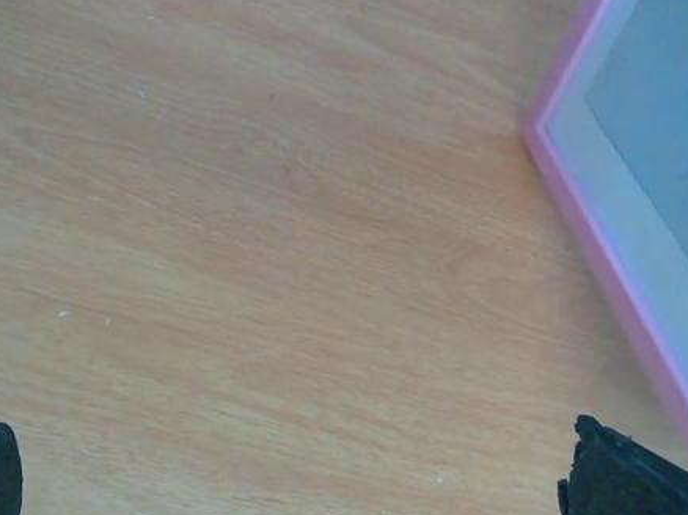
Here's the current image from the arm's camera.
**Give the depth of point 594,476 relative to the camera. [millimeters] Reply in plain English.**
The distance between the lens and point 594,476 is 90 mm.

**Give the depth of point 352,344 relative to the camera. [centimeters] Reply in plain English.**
Point 352,344 appears at a camera distance of 40.0 cm.

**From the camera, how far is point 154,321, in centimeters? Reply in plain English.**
Looking through the camera, point 154,321 is about 36.0 cm away.

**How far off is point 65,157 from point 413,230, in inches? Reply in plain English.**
distance from point 413,230 to point 65,157 is roughly 9.4 in

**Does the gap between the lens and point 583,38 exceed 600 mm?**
no

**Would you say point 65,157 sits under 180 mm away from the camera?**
no

